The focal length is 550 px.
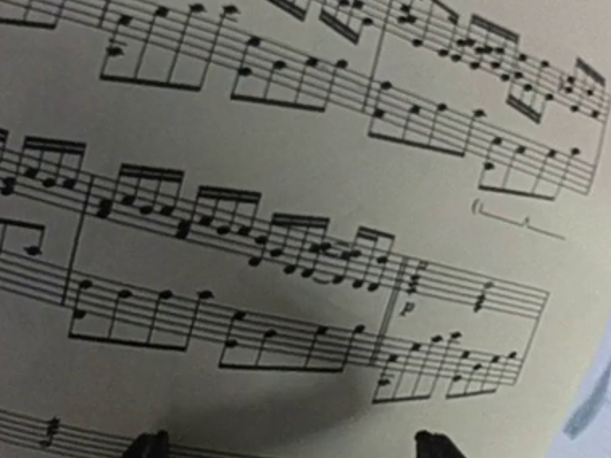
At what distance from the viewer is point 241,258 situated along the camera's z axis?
0.315ft

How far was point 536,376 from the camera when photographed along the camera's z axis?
124mm

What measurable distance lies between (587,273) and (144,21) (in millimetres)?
115

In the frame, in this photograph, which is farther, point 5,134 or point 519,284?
point 519,284

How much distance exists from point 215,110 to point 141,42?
0.056ft

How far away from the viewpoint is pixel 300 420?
0.106 metres

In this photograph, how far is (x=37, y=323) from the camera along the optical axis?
8.7cm

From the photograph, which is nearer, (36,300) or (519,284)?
(36,300)

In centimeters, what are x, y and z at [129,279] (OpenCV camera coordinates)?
(-3.0, 0.9, 9.1)

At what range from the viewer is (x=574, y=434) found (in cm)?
13.5

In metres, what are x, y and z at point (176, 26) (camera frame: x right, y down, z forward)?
(-0.022, -0.034, 0.086)

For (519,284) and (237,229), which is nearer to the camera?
(237,229)

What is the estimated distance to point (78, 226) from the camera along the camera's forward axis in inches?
3.40

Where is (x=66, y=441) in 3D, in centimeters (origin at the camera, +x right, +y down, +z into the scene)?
(-4.4, 4.0, 9.1)

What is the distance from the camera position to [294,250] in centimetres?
9.9

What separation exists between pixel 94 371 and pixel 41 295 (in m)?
0.017

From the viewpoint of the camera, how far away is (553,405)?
0.129 meters

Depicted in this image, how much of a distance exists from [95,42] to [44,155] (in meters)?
0.020

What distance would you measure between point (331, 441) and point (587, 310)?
72mm

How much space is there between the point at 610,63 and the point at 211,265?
0.105 meters

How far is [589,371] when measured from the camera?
0.431 feet
